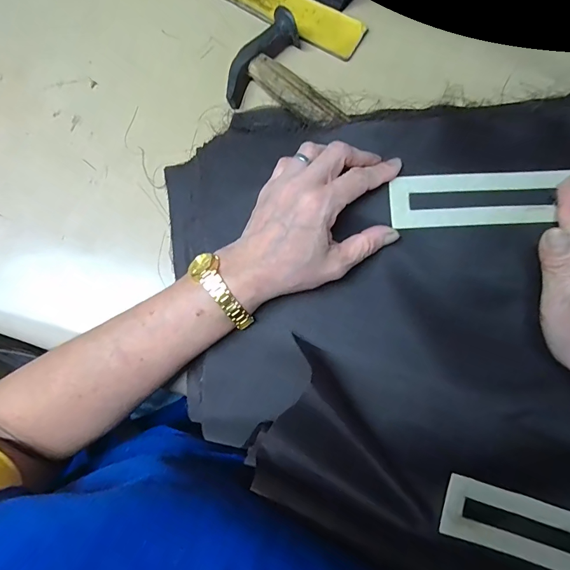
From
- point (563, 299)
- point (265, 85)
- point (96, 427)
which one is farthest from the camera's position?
point (265, 85)

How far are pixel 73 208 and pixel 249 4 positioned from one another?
0.965ft

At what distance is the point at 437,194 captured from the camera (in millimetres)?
279

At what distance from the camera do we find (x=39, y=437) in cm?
24.9

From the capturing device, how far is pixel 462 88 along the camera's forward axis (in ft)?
1.198

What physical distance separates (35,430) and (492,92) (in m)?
0.506

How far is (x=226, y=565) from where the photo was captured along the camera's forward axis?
0.173 metres

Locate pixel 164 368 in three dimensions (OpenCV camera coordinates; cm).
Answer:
(-8.9, 6.1, 26.9)

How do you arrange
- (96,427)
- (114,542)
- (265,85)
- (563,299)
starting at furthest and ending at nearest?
(265,85) > (96,427) > (563,299) > (114,542)

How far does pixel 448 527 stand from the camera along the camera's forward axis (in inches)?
10.84

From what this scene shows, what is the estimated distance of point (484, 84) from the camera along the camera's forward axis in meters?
0.366

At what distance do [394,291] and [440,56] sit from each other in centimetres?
27.7

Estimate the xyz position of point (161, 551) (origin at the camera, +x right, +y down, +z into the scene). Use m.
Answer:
(-0.055, 0.118, 0.167)

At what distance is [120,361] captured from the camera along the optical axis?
0.259 meters

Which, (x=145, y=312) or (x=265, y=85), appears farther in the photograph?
(x=265, y=85)

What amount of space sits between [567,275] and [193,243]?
28.5cm

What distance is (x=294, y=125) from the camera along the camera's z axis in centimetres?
33.4

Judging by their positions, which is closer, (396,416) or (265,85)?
(396,416)

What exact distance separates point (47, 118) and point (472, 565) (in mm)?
547

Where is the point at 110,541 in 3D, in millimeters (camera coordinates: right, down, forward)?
(-75, 109, 161)

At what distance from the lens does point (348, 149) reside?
0.262 meters

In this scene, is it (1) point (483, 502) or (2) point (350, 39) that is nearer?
(1) point (483, 502)

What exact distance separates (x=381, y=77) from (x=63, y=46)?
0.338 m
